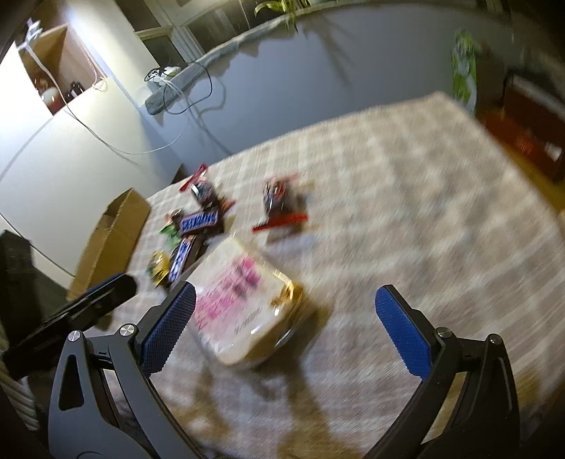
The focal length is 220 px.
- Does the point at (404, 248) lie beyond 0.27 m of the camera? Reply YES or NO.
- NO
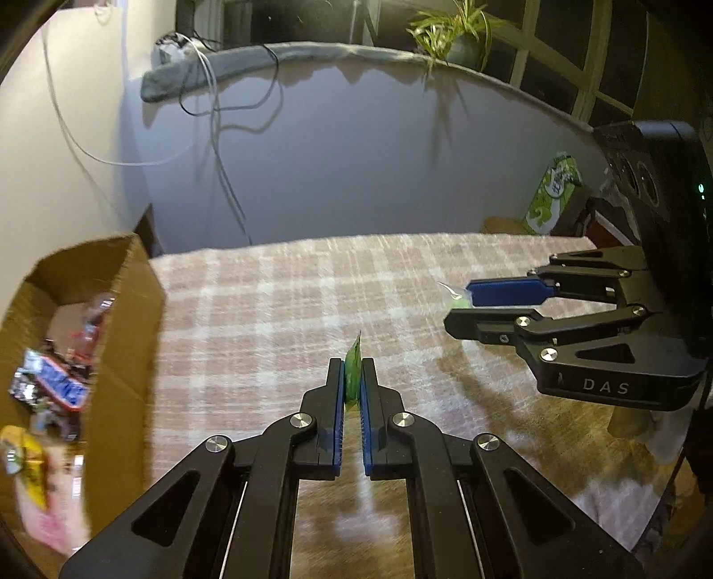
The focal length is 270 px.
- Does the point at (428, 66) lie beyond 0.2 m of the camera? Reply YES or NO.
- YES
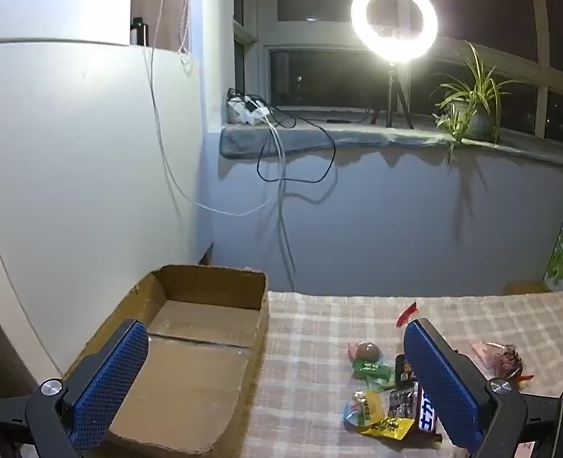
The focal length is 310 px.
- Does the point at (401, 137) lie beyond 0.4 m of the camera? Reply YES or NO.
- YES
